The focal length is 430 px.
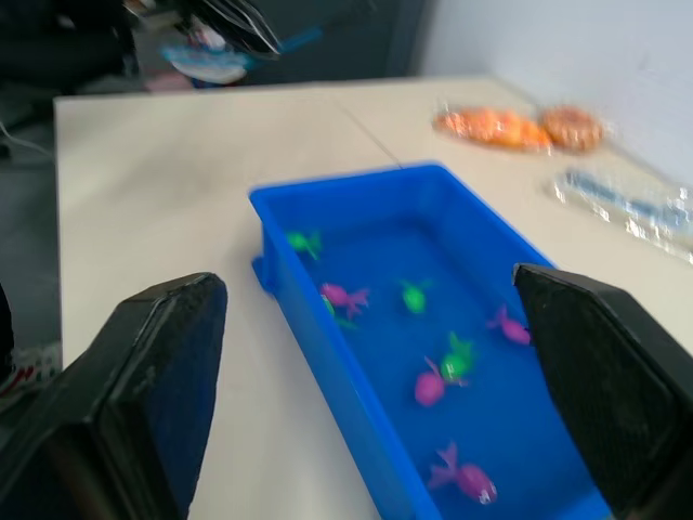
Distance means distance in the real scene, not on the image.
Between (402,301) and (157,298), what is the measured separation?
11.52 inches

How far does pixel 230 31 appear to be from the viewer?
270mm

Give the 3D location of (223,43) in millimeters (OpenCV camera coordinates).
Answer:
(-82, -143, 282)

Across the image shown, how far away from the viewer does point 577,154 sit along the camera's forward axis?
26.20 inches

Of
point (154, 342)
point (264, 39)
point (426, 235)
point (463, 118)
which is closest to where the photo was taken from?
point (154, 342)

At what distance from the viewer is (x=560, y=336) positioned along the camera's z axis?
0.263 feet

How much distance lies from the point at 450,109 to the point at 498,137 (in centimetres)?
11.0

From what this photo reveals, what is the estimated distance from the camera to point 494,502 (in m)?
0.24

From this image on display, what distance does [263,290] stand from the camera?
353 mm

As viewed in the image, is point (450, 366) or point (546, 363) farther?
point (450, 366)

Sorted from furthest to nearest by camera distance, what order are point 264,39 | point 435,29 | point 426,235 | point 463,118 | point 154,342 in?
point 435,29 > point 463,118 > point 426,235 > point 264,39 > point 154,342

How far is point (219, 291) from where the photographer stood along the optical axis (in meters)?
0.09

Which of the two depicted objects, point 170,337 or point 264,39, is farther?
point 264,39

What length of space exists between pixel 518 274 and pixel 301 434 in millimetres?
215

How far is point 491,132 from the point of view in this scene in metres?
0.65

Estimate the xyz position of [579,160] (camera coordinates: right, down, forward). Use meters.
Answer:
(0.360, -0.148, 0.648)

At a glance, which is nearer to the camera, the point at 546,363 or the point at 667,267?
the point at 546,363

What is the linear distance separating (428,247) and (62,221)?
0.35 metres

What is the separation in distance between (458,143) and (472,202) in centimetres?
29.4

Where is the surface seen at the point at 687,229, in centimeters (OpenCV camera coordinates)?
(42.8, -3.5, 52.4)

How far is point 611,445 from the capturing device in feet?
0.22

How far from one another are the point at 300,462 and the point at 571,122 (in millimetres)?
677

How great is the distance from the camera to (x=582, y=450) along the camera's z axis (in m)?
0.07
